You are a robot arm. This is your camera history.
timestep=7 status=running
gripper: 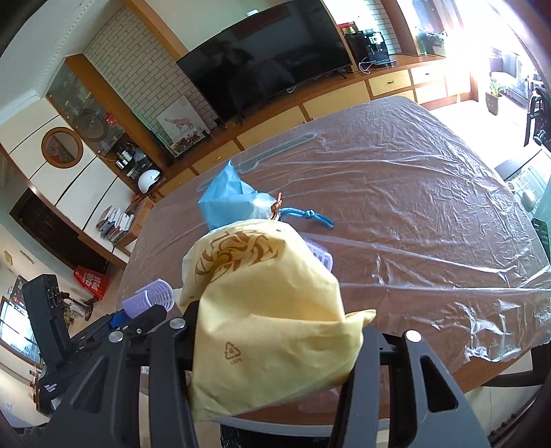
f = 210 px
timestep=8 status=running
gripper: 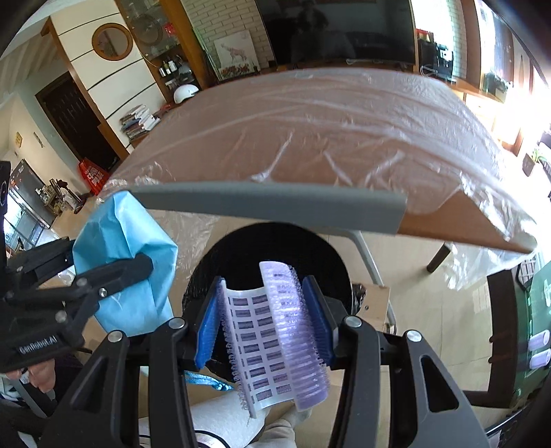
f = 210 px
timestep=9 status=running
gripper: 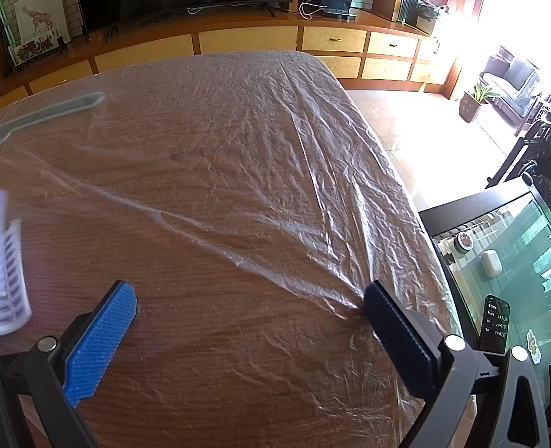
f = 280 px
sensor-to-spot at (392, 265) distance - 13.0 cm
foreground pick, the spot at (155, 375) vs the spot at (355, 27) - the spot at (155, 375)
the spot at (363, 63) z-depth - 155.8 cm
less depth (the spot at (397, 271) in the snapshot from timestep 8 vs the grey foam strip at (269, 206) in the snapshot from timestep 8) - the grey foam strip at (269, 206) in the snapshot from timestep 8
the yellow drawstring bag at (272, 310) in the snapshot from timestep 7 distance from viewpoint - 7.3 cm
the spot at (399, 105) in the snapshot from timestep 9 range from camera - 165.5 cm
